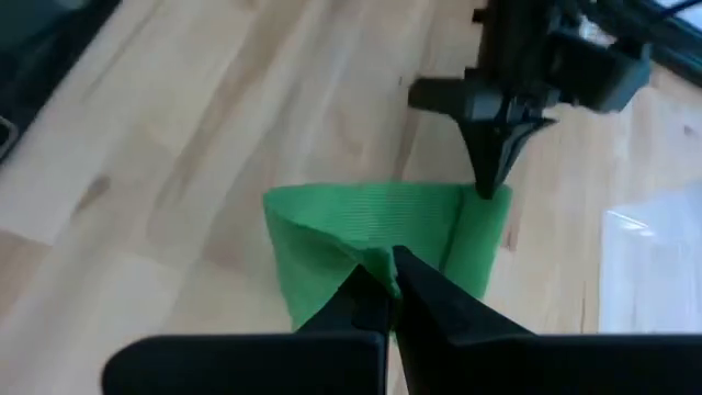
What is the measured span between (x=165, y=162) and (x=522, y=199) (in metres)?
0.325

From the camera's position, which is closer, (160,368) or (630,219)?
(160,368)

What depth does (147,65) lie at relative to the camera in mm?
278

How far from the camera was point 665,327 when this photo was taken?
371mm

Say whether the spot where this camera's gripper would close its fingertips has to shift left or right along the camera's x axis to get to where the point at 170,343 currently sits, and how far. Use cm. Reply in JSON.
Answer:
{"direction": "left", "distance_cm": 2.9}

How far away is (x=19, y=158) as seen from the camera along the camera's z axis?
0.781 ft

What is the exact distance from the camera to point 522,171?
14.29 inches

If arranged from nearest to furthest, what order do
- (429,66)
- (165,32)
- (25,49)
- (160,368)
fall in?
(160,368), (25,49), (165,32), (429,66)

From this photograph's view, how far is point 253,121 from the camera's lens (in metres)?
0.293

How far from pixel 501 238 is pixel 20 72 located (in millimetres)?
400

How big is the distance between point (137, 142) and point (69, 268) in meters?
0.098

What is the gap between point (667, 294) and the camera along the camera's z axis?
1.256 ft

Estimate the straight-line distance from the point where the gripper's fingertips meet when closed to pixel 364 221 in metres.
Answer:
0.185

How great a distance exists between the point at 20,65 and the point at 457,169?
34.7cm

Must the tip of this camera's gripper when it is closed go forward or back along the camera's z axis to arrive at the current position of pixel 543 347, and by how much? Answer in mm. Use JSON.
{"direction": "back", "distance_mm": 75}

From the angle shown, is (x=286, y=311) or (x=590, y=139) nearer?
(x=286, y=311)

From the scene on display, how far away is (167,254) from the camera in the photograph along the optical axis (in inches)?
9.91

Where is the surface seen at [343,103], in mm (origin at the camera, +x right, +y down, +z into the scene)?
(-13, -87, 321)

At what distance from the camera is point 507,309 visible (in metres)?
0.321

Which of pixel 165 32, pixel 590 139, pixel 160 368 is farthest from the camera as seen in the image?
pixel 590 139

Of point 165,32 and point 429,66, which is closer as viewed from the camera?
point 165,32

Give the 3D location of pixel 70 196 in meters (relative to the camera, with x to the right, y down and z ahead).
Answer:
(-0.199, -0.001, 0.242)

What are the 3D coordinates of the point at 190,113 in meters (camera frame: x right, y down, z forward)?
(-0.133, -0.068, 0.279)

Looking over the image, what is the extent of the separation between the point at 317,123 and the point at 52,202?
199 millimetres

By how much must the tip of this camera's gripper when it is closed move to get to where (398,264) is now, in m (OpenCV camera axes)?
(0.000, -0.002, -0.019)

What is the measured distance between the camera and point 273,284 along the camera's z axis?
0.878ft

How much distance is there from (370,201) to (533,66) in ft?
0.514
